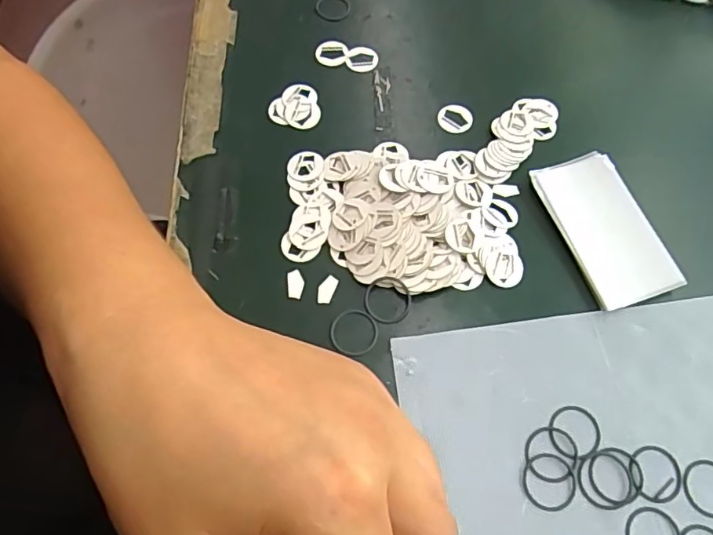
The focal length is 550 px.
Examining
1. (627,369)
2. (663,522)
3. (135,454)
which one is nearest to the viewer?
(135,454)

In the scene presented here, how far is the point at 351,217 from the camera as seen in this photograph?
0.842 ft

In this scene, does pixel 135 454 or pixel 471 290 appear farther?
pixel 471 290

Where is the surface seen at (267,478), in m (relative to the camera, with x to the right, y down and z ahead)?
(-0.023, 0.055, 0.149)

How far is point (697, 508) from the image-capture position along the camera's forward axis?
8.18 inches

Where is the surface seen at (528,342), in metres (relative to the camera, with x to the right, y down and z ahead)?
(0.075, 0.032, 0.236)

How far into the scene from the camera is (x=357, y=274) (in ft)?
0.82

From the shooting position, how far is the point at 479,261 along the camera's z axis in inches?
9.75

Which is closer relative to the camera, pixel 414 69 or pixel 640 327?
pixel 640 327

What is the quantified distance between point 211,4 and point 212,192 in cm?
13.1

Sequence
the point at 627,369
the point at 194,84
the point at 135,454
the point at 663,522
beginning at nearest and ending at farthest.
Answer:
the point at 135,454
the point at 663,522
the point at 627,369
the point at 194,84

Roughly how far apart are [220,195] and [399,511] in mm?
167

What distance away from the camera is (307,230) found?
0.856ft

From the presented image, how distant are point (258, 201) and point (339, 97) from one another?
7.6 centimetres

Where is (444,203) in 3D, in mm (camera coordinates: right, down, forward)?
(42, -31, 260)

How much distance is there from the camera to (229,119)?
0.953 ft

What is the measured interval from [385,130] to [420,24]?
0.09m

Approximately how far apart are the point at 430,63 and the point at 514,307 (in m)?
0.15

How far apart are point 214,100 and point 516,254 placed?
0.18 m

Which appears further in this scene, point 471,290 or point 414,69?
point 414,69

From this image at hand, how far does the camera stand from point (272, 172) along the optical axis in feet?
0.90

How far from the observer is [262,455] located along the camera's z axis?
15.1 centimetres

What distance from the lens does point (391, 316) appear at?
0.24 metres
